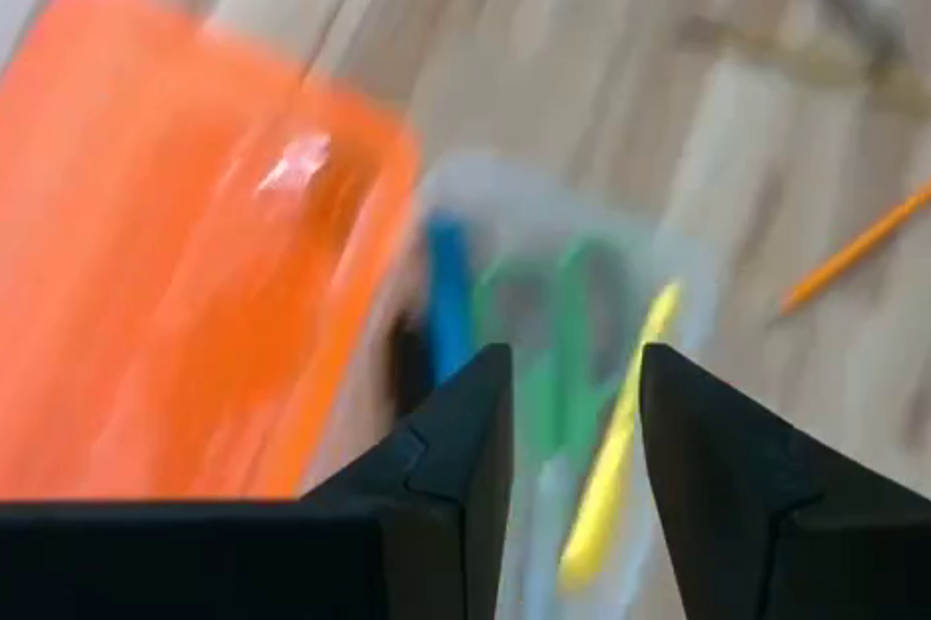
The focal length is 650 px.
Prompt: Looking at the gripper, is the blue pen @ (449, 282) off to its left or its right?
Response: Left!

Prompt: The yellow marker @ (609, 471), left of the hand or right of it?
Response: I'd say right.

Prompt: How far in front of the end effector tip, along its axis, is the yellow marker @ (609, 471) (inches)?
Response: The yellow marker @ (609, 471): 5.4in.

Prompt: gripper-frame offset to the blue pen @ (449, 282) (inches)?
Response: It's 1.7in to the left, 1.7in down and 6.2in forward.

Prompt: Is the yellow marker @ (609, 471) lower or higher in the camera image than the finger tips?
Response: In the camera image, the yellow marker @ (609, 471) appears lower than the finger tips.

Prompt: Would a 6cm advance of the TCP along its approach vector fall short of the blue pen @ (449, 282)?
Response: yes

